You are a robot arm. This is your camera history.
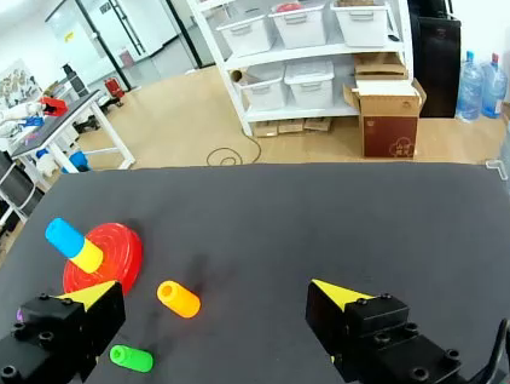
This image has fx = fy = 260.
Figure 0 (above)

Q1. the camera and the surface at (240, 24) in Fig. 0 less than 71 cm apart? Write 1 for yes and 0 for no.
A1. 0

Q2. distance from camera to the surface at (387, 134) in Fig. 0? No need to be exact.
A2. 115 cm

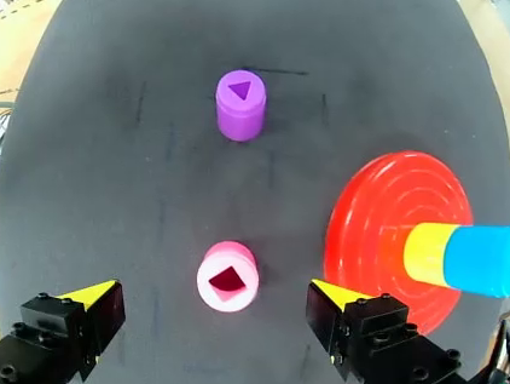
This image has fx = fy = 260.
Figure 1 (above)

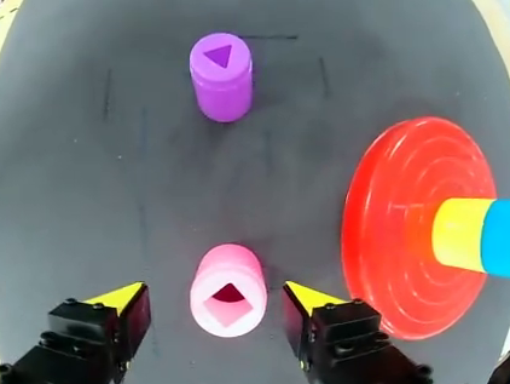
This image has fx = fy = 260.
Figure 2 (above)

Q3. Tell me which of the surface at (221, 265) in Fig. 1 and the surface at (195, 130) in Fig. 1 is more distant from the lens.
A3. the surface at (195, 130) in Fig. 1

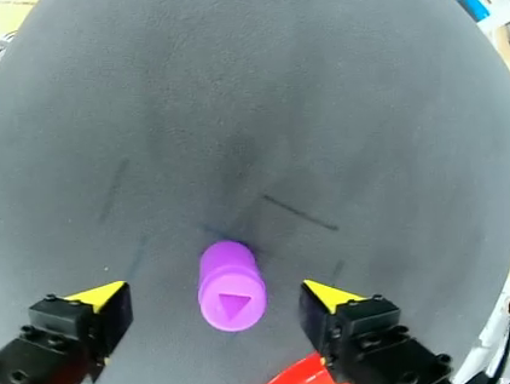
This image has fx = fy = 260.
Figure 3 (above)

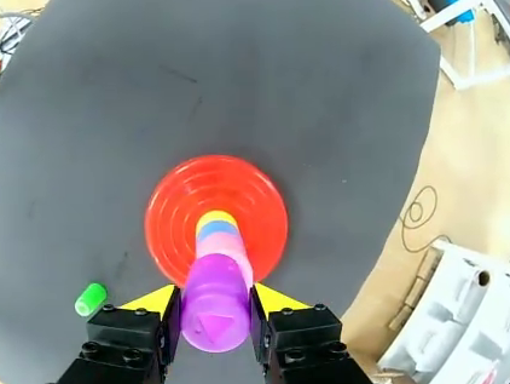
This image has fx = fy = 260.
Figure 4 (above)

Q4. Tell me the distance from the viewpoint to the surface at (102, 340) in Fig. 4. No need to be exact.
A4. 6 cm

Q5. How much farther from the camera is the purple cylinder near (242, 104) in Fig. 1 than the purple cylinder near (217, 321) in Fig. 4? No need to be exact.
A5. 5 cm

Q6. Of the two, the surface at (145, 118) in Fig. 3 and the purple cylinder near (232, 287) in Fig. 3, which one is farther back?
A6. the surface at (145, 118) in Fig. 3

